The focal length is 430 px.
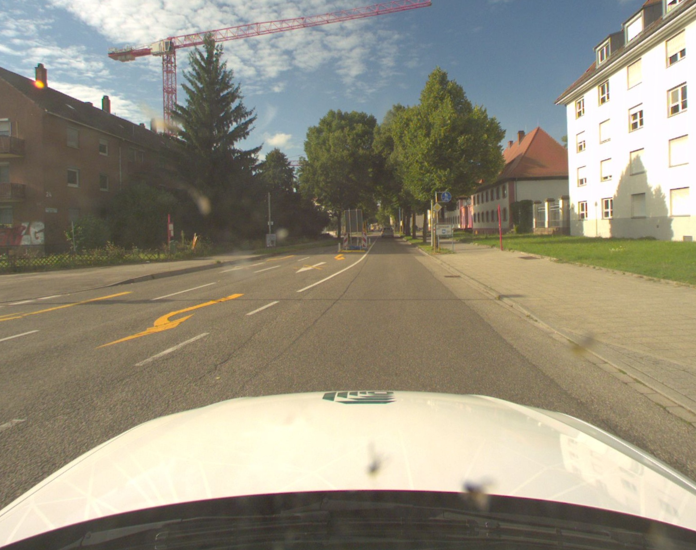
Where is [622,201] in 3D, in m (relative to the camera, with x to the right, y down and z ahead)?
(18.23, -4.85, 28.24)

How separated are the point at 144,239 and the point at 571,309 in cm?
2941

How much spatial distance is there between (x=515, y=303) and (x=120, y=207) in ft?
98.1

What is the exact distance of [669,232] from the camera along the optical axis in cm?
2379

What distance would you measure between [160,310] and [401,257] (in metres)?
16.7

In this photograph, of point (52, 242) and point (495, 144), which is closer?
point (495, 144)

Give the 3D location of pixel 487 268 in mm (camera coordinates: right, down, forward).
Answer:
(5082, -270, 15768)

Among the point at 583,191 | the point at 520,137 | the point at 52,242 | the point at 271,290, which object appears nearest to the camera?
the point at 271,290

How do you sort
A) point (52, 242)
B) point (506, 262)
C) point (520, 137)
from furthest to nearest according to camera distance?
point (520, 137)
point (52, 242)
point (506, 262)

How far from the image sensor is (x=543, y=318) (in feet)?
24.4

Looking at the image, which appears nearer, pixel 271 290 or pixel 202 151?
pixel 271 290

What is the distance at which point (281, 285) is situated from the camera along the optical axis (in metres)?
12.2

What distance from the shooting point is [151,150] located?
130 feet

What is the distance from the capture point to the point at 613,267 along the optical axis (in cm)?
1311

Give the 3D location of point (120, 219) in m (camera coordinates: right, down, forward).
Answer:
(-15.98, -3.91, 30.51)

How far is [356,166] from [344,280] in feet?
120

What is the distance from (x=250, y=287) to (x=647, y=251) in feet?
48.6

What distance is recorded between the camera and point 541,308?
8.16 metres

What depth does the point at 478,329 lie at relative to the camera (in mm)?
6712

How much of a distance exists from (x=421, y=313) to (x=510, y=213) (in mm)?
49524

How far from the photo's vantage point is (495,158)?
24096 millimetres

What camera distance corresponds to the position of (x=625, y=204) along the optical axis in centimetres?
2785

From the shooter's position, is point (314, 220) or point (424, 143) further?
point (314, 220)
